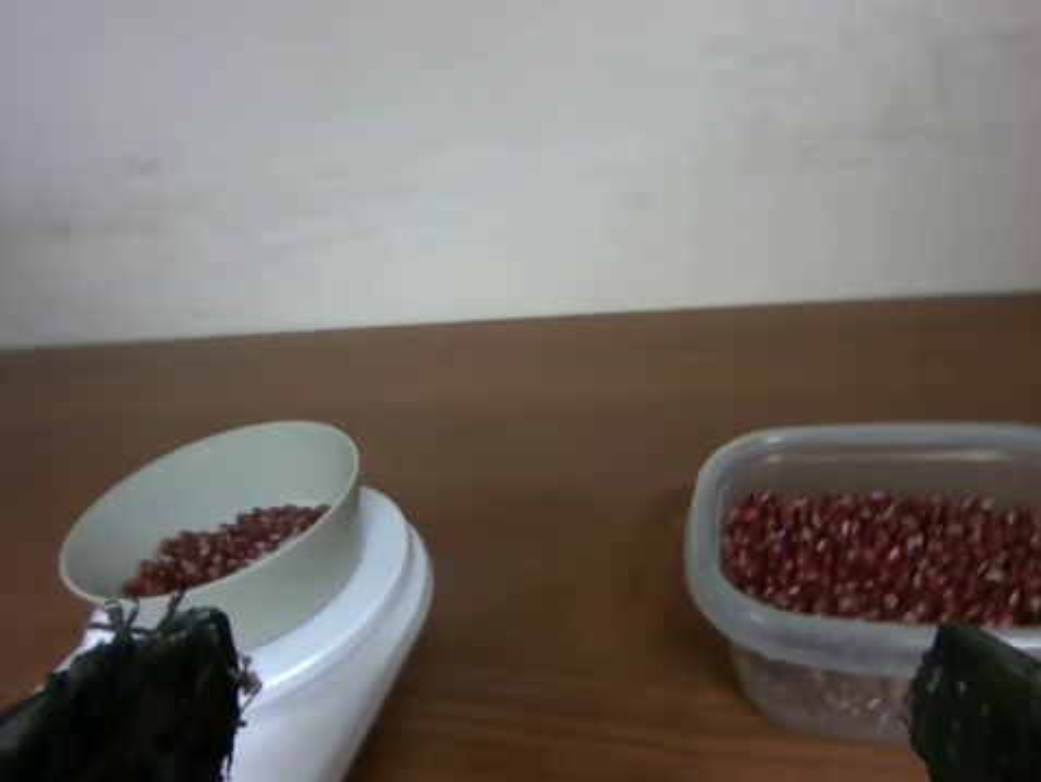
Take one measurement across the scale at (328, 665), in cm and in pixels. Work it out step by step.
Physical size ~ 4.6 cm
Opposite edges: (291, 631), (392, 684)
Apparent size = sqrt((392 - 291)**2 + (684 - 631)**2) = 114 px
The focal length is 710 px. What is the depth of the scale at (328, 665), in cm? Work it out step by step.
Depth = focal length * physical size / apparent size = 710 * 4.6 / 114 = 28.6 cm
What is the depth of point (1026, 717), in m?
0.07
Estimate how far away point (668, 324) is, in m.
0.60
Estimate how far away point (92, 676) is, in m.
0.07
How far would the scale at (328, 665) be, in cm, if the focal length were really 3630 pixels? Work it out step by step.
Depth = focal length * physical size / apparent size = 3630 * 4.6 / 114 = 146.5 cm
